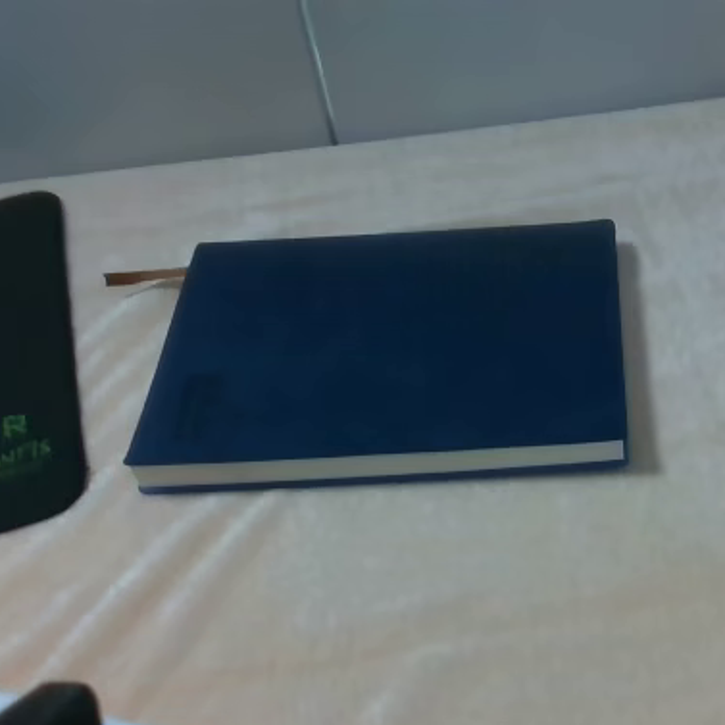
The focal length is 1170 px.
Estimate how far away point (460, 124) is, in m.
0.69
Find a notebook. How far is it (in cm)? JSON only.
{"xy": [429, 354], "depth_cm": 52.2}
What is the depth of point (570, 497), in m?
0.48
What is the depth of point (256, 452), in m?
0.49
